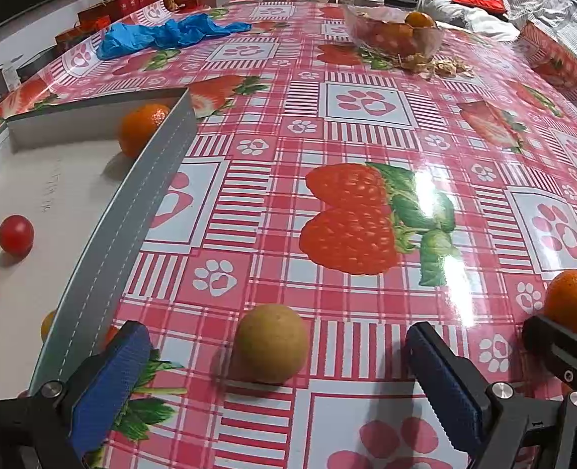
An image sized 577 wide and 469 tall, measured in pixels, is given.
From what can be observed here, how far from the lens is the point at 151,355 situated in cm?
11.0

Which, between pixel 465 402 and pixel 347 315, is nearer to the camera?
pixel 465 402

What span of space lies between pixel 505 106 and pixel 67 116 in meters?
0.42

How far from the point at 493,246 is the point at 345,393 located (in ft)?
0.36

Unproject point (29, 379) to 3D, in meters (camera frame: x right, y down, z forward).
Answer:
(-0.116, 0.066, 0.092)

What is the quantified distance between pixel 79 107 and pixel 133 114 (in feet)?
0.26

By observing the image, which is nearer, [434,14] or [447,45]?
[447,45]

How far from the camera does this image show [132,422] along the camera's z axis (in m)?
0.09

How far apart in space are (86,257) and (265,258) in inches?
3.02

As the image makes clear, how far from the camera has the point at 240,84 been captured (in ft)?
0.83

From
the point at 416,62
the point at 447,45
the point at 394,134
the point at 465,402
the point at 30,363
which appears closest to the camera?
the point at 465,402

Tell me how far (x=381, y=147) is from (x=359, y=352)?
0.438ft

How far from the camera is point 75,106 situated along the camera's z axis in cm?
18.7

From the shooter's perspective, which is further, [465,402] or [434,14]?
[434,14]

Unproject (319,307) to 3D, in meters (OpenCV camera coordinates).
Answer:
(0.013, 0.030, 0.124)

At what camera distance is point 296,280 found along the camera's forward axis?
0.13 metres

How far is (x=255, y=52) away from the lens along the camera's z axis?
0.31 meters

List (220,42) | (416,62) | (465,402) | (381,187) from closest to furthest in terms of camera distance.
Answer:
(465,402), (381,187), (416,62), (220,42)

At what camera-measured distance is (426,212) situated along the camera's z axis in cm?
15.6

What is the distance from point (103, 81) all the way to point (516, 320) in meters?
0.44

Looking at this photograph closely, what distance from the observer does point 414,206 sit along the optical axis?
0.16 metres

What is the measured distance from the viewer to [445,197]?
0.16 meters

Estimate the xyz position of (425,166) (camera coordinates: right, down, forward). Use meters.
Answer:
(0.087, -0.043, 0.180)
